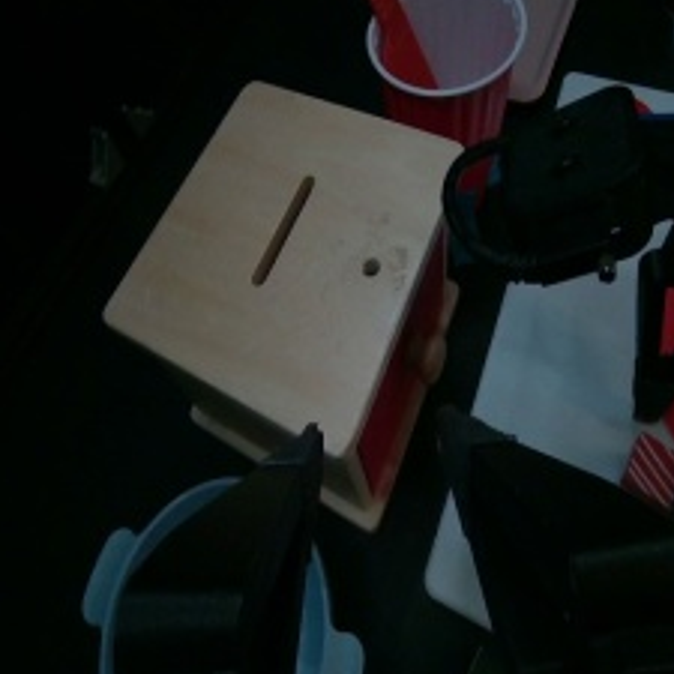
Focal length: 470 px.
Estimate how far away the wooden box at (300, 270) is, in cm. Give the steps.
Physical size ≈ 16.9 cm
Endpoints: (178, 195), (441, 356)
Apparent size = √((441 − 178)² + (356 − 195)²) = 308 px
Depth = focal length × physical size ÷ apparent size = 470 × 16.9 ÷ 308 = 25.8 cm
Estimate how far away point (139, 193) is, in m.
0.450
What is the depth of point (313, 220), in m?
0.254
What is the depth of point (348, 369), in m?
0.218
